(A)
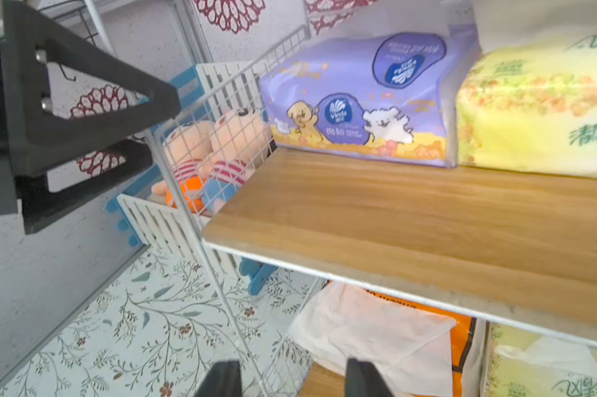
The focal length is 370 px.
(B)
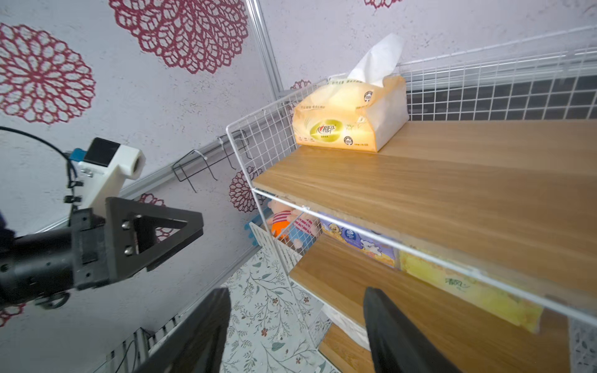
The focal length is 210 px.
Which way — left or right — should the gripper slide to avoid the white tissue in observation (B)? left
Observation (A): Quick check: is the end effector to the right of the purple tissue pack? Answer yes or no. No
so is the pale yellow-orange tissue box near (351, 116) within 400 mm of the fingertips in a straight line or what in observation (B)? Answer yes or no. Yes
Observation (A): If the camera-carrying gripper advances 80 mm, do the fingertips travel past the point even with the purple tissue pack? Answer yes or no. No
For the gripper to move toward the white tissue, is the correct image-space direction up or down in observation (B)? up
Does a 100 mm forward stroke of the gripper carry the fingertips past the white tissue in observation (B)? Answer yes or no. No
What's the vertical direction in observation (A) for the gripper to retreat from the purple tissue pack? down
